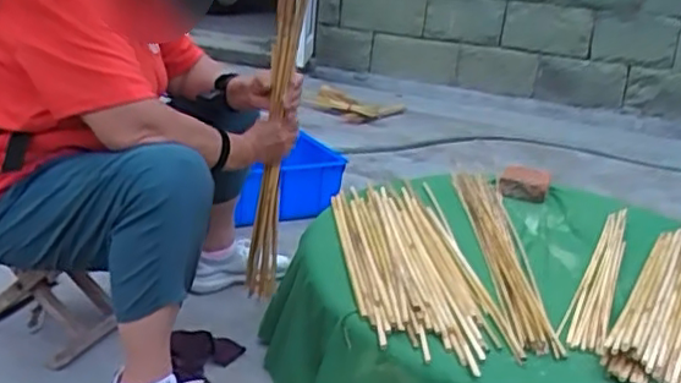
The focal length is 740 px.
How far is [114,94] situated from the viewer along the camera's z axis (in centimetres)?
112.6

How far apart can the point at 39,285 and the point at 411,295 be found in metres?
0.727

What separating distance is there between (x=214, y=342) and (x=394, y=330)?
42.0 centimetres

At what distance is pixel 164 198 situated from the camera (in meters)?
1.102

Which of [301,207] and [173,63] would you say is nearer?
[173,63]

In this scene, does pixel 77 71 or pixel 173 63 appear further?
pixel 173 63

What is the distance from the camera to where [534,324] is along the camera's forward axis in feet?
4.053

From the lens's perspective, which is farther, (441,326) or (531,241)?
(531,241)

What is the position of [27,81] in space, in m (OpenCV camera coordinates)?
(-0.481, -0.169, 1.134)

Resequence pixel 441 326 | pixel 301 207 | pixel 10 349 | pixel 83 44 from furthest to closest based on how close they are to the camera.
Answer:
pixel 301 207 > pixel 10 349 > pixel 441 326 > pixel 83 44

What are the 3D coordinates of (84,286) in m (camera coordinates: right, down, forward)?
(-0.518, 0.193, 1.493)

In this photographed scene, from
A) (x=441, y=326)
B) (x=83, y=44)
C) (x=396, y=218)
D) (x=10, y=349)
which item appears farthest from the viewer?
(x=396, y=218)

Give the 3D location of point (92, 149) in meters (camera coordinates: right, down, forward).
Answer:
(-0.395, -0.066, 1.174)

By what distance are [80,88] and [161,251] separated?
0.914ft

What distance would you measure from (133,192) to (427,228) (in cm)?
70.8

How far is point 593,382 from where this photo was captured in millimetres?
1131

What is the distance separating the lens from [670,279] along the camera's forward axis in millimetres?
1383

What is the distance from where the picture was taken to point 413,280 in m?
1.359

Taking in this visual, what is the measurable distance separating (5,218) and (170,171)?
30.4 cm

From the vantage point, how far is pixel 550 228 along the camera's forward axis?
166.6 centimetres

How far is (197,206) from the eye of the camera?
1118 mm

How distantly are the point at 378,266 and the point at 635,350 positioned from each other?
471 millimetres

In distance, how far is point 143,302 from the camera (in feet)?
3.672
